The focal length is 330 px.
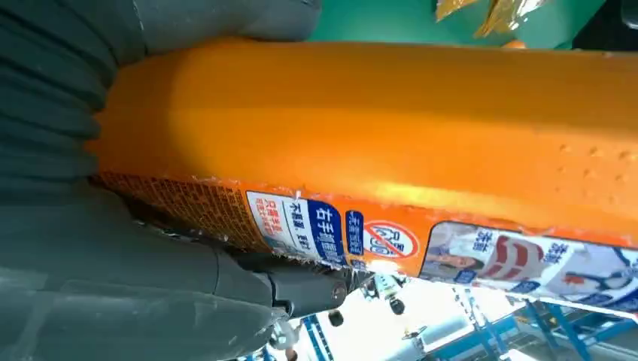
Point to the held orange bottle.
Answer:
[392,128]

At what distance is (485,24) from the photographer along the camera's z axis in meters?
0.528
